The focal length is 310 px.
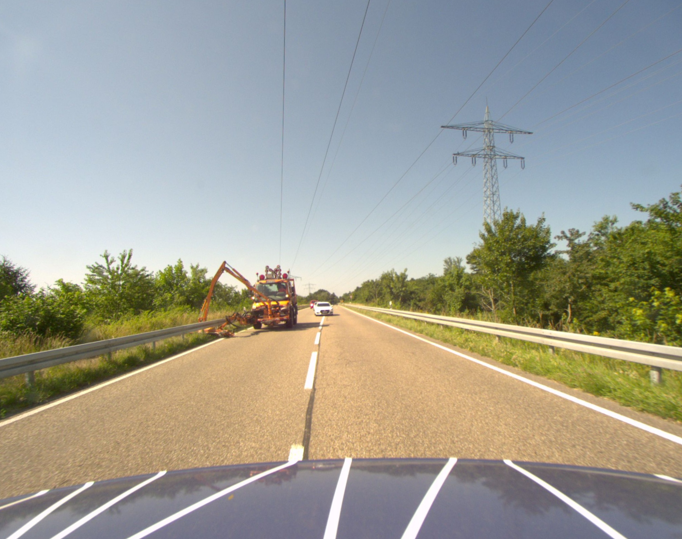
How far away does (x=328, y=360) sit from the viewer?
8448mm

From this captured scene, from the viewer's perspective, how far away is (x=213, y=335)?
44.8 feet

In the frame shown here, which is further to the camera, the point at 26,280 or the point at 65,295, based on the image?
the point at 26,280

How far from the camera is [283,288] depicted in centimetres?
1880

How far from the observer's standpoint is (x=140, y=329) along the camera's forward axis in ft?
49.9

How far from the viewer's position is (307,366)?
769 cm

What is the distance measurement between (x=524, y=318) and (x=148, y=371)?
24711 millimetres

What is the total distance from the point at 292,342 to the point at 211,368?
463 cm

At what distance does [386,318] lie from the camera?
66.9ft

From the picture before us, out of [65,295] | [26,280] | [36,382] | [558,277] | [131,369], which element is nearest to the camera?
[36,382]

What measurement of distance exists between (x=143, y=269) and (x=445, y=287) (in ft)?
84.9

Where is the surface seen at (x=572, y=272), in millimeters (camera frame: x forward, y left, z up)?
(13498, -10295, -142)

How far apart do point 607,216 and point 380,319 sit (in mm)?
14224

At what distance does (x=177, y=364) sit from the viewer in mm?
8441

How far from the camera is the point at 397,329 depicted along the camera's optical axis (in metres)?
15.4

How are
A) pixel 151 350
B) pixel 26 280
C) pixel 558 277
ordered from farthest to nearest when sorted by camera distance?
pixel 26 280 → pixel 558 277 → pixel 151 350

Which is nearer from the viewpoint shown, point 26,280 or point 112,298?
point 112,298

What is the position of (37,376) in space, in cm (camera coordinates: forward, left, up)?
(550, 540, -193)

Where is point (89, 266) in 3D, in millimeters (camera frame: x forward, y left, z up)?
(20105, 15790, 69)

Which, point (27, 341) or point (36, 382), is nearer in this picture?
point (36, 382)

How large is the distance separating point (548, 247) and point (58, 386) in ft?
79.6

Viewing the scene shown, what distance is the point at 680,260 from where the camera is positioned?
831 cm

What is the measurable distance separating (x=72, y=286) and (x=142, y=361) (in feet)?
45.2
